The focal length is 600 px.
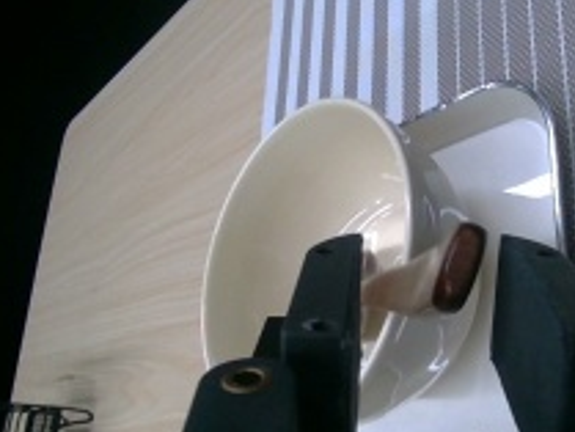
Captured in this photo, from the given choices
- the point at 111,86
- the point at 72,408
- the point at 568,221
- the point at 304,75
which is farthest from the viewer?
the point at 111,86

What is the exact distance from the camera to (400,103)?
29.3 centimetres

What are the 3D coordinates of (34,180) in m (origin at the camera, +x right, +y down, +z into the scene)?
(-0.480, -0.068, 1.229)

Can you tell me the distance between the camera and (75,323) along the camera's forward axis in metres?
0.620

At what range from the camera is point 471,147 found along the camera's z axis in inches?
9.55

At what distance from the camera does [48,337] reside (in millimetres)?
683

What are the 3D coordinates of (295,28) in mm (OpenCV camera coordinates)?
(7, -122, 399)

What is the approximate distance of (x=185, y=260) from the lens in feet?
1.473

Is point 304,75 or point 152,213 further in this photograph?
point 152,213

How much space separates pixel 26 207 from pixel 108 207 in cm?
65.6

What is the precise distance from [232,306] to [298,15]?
22.6 cm

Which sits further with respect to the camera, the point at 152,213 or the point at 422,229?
the point at 152,213

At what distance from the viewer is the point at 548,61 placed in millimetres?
225

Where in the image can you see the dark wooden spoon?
[458, 271]

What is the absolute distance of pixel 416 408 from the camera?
23.2 centimetres

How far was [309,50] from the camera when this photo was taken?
37.9 centimetres

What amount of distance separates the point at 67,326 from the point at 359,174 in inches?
19.05

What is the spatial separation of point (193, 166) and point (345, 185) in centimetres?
24.7
